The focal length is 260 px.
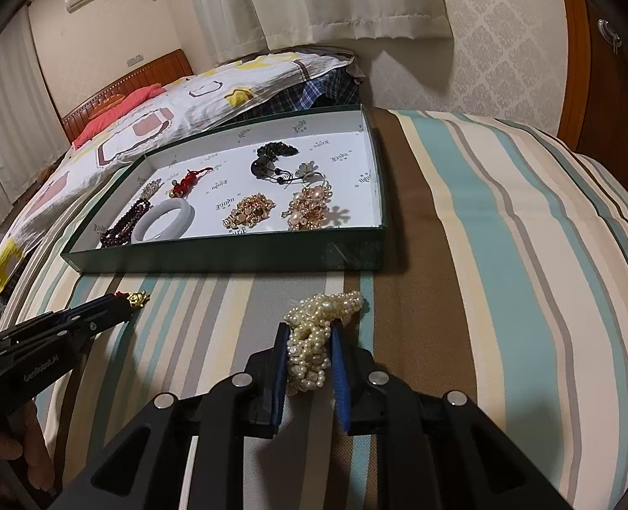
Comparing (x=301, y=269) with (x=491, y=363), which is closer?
(x=491, y=363)

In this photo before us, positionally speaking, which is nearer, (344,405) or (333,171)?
(344,405)

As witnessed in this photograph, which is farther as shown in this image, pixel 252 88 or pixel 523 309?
pixel 252 88

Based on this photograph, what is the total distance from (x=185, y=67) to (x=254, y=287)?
2832 mm

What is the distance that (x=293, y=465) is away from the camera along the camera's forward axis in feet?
0.28

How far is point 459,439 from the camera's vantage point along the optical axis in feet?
0.14

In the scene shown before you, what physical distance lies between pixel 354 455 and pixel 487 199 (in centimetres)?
20.0

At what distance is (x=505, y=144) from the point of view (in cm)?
22.5

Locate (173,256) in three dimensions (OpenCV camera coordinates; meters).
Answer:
(-0.096, 0.000, 0.158)

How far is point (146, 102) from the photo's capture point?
1326mm

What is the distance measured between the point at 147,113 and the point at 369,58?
0.79m

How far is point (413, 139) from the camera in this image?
0.801 feet

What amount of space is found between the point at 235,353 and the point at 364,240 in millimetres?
91

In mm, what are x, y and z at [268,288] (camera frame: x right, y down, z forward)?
(-27, 20, 154)

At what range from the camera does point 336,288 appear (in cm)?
14.6

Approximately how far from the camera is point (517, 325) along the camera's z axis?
105 mm

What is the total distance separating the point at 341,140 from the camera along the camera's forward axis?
10.62 inches
